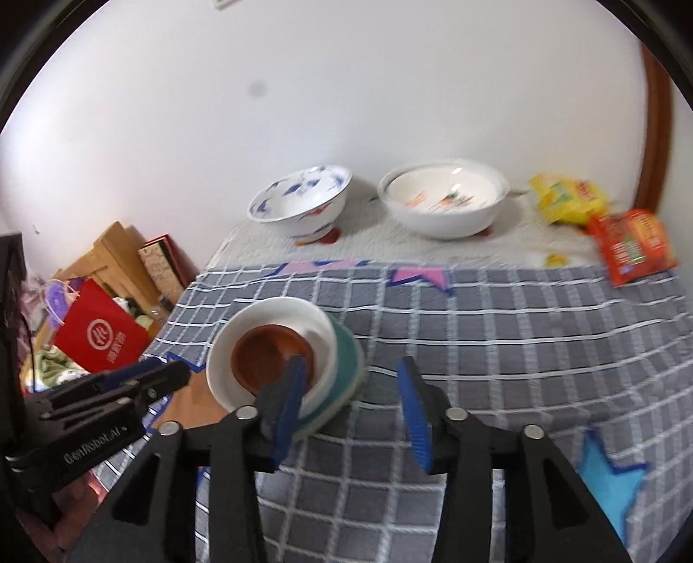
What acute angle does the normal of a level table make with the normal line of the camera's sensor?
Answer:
47°
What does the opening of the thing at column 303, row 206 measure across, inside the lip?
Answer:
6.6 in
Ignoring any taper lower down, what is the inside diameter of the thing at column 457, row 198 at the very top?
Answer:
7.3 in
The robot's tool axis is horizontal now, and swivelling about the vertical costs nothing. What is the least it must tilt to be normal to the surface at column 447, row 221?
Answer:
15°
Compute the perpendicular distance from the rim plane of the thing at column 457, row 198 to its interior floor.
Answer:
2.2 in
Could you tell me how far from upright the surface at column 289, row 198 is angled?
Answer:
33°
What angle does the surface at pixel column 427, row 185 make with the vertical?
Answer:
36°
